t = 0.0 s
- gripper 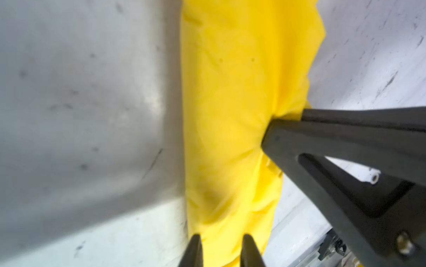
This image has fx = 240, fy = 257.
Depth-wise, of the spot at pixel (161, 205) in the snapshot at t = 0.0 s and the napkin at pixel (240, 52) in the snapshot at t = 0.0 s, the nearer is the napkin at pixel (240, 52) in the snapshot at t = 0.0 s.
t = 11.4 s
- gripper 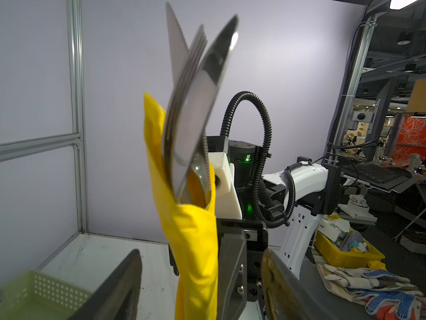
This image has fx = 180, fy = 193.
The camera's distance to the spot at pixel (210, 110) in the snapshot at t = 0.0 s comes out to 7.4 centimeters.
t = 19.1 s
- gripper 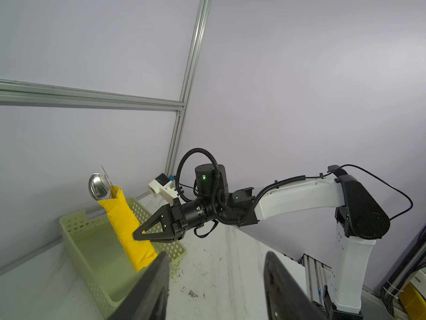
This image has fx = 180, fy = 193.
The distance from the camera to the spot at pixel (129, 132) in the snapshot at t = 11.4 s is 71.0 centimeters.
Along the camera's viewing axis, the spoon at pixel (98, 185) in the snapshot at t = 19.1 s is 39.5 centimeters out.
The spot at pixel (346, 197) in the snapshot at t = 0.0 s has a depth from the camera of 10.3 centimeters.
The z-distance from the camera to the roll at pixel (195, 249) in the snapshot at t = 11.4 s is 7.6 centimeters.
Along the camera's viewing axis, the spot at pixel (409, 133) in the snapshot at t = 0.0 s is 8.0 centimeters out.
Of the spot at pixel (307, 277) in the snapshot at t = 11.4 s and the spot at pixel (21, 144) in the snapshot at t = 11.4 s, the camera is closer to the spot at pixel (21, 144) in the snapshot at t = 11.4 s.
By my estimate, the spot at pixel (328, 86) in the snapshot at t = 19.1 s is 62.0 centimeters from the camera.
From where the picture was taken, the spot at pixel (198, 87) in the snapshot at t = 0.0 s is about 6.8 centimeters away.
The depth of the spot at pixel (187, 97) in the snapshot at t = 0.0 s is 7.2 centimeters.
